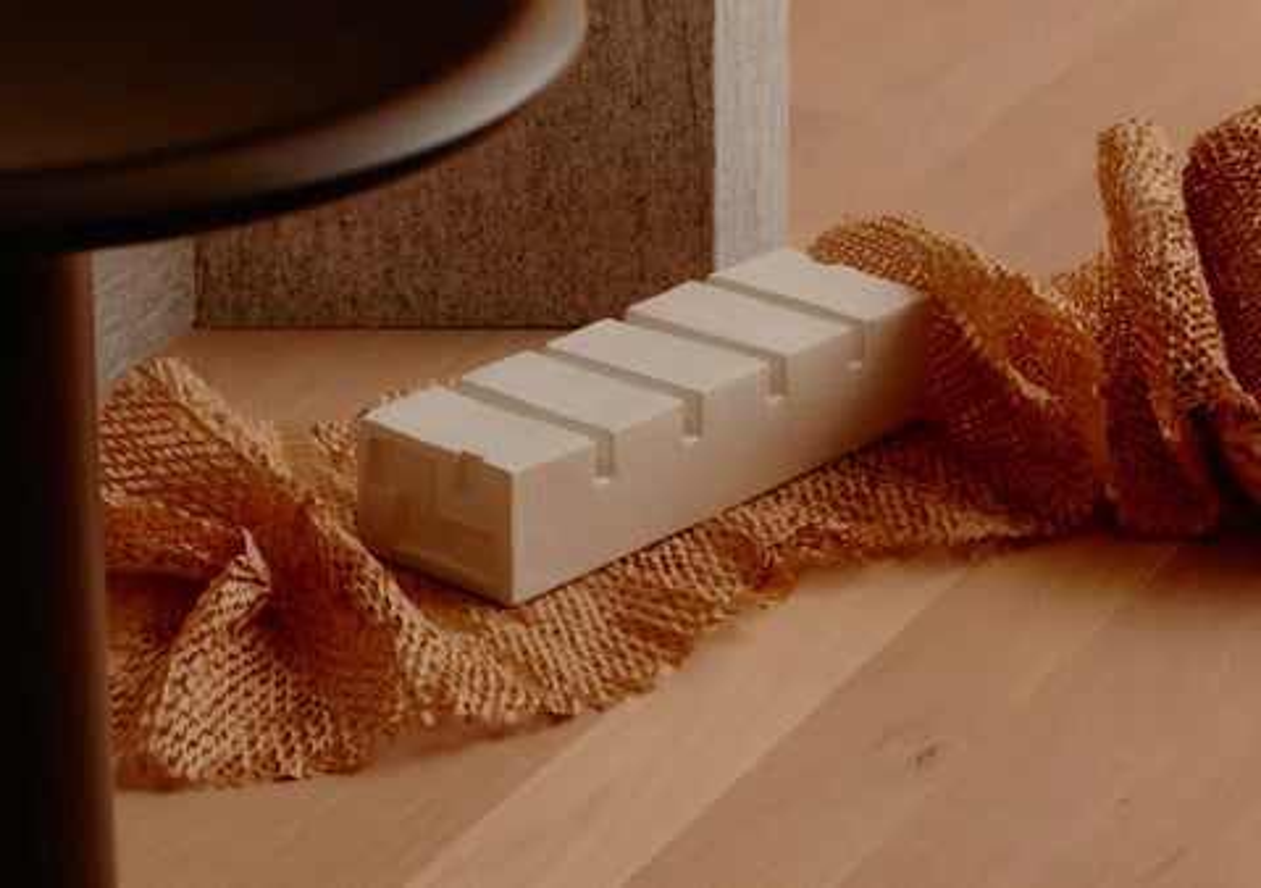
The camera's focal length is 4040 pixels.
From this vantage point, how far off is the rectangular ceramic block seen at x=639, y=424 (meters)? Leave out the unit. 1.59
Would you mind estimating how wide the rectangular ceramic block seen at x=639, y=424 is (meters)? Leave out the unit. 0.09
